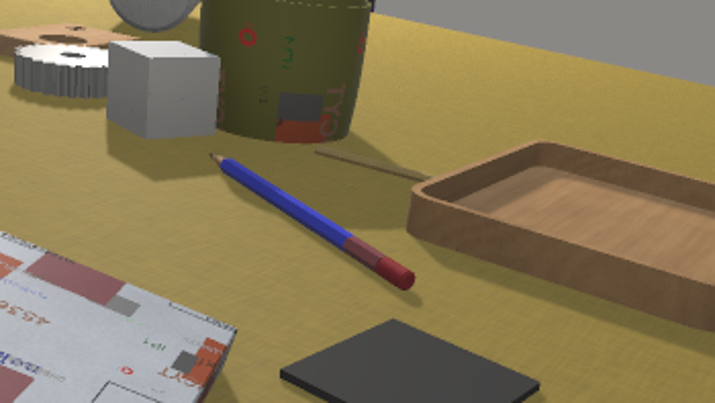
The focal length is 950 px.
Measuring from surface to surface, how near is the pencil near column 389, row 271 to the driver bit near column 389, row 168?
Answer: 2.3 inches
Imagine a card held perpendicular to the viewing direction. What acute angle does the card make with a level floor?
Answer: 72°
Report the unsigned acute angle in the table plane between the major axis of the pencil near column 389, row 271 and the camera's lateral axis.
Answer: 56°
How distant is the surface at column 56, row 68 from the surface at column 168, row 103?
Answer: 3.4 inches
